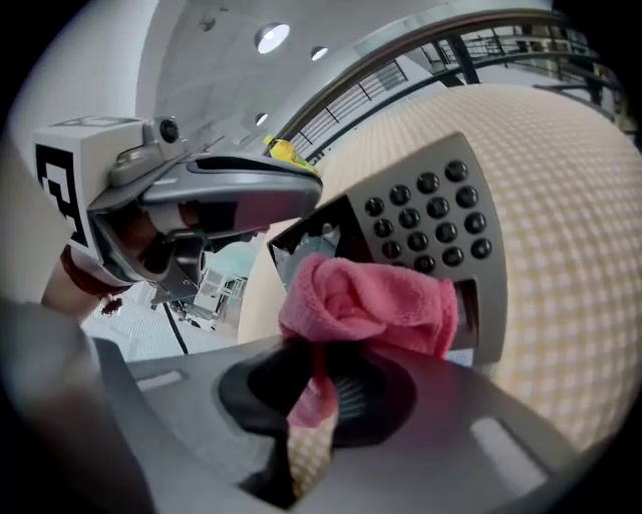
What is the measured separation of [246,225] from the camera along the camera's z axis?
91 millimetres

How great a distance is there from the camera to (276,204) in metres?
0.092

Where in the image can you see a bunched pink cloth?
[366,307]

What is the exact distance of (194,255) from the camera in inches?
3.93

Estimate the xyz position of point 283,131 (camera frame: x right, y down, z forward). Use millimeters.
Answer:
(-236, -731, 720)

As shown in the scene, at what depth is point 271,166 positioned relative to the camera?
0.319ft

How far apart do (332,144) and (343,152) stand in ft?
1.181

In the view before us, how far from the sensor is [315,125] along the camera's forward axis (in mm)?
4864

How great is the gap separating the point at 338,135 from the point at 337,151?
0.268 m

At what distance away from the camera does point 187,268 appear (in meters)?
0.100

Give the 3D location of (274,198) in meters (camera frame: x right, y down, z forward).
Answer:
(-0.031, -0.036, 0.089)

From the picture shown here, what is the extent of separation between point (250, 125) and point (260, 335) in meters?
6.396

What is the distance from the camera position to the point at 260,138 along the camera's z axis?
16.511ft

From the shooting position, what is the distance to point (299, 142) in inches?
214.12
